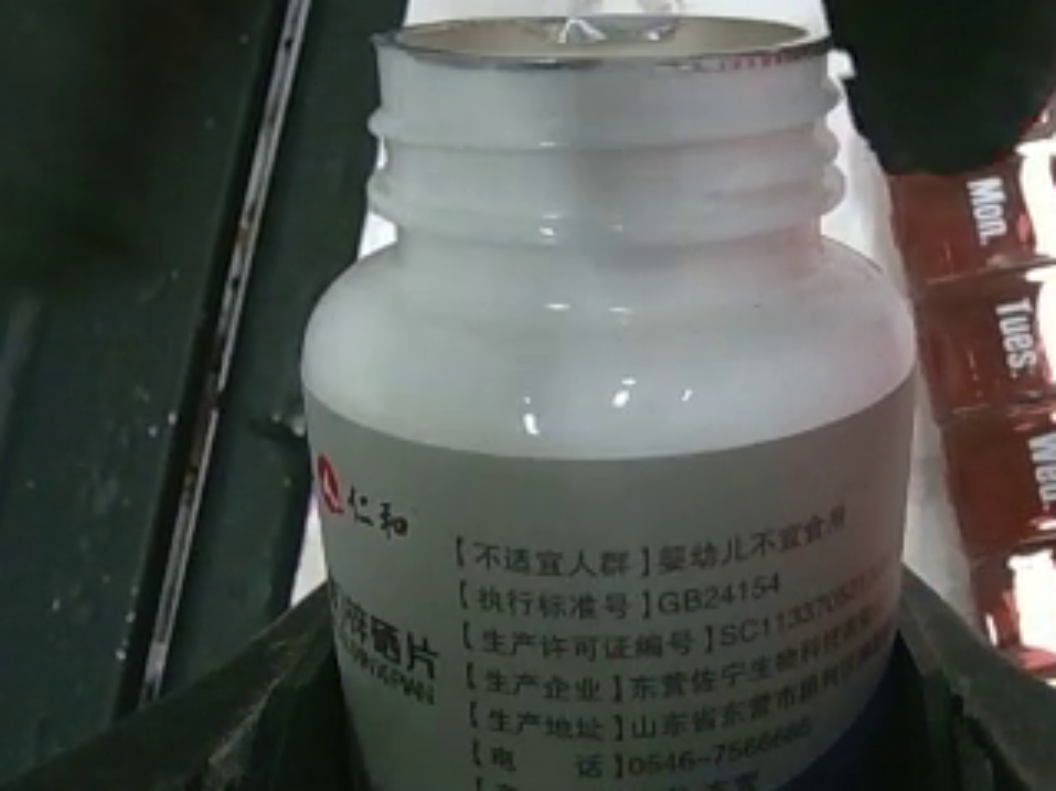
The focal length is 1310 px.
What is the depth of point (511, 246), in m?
0.09
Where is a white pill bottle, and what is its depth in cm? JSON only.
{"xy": [610, 349], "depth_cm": 8.9}
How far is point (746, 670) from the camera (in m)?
0.10
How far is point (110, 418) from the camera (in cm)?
31.3
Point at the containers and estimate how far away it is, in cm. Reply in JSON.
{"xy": [1047, 451], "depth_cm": 25.9}
